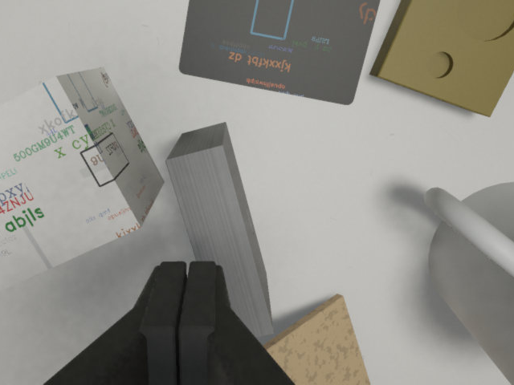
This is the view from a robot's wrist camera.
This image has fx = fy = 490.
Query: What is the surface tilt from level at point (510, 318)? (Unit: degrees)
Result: 90
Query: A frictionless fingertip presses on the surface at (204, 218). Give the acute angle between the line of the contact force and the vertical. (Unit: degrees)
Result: 0
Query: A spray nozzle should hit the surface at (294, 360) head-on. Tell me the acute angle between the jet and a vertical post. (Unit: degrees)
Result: 33
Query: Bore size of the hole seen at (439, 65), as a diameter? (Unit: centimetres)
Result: 1.1
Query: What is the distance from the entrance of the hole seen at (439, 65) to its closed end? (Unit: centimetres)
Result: 0.4
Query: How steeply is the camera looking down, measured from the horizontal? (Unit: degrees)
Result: 73
